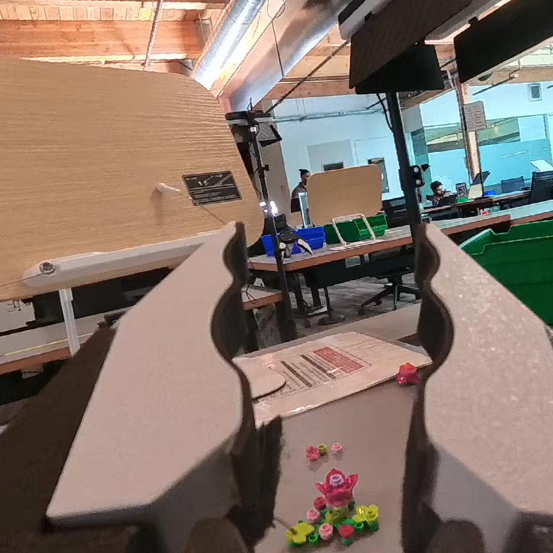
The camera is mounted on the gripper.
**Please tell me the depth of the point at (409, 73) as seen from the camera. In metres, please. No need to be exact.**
Its depth is about 0.72 m.

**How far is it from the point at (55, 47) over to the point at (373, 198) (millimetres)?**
Estimated: 4667 mm.

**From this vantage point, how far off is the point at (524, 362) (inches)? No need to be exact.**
About 3 in from the camera.

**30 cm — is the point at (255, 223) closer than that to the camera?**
no

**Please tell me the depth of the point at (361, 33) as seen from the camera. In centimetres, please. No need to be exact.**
The camera is 63 cm from the point at (361, 33).

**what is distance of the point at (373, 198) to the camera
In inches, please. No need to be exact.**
82 in or so.

